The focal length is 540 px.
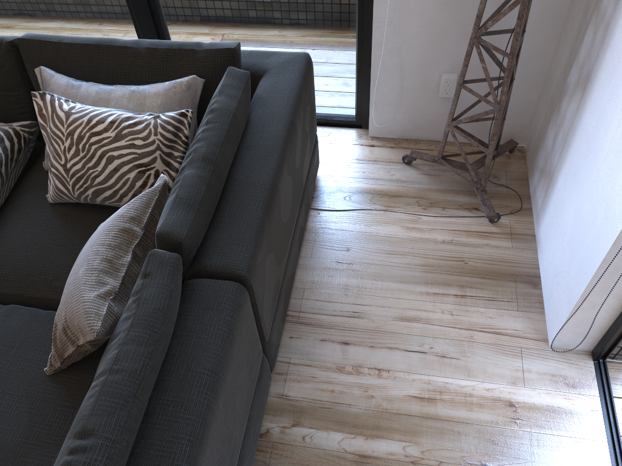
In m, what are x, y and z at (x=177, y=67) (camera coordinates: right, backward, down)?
(-0.44, -1.77, -0.57)

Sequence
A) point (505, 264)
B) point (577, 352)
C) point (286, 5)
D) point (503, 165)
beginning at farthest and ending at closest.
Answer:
point (503, 165), point (286, 5), point (505, 264), point (577, 352)

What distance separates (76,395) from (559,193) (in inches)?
62.9

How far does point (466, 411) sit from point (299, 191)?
2.93 feet

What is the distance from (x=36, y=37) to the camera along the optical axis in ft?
5.99

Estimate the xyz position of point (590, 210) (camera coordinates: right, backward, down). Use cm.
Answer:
(79, -152, -9)

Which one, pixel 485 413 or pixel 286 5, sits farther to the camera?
pixel 286 5

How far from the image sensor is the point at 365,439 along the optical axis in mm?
1616

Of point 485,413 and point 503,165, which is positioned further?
point 503,165

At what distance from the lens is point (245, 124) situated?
1.65m

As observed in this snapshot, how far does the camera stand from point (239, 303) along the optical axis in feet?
4.19

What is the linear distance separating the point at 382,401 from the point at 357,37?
1.41 metres

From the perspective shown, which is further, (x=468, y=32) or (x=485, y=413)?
(x=468, y=32)

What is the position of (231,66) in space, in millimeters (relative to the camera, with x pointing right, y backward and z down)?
(-246, -1661, -540)

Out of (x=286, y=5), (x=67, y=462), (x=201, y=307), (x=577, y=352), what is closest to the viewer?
(x=67, y=462)

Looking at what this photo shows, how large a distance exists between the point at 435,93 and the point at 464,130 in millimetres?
221

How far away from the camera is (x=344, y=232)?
2.13 m

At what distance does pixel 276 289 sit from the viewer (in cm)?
163

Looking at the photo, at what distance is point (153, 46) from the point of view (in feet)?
5.82

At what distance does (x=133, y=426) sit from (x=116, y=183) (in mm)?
832

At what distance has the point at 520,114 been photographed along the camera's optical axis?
225 cm

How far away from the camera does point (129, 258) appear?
1.30 meters

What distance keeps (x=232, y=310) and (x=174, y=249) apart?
202 mm
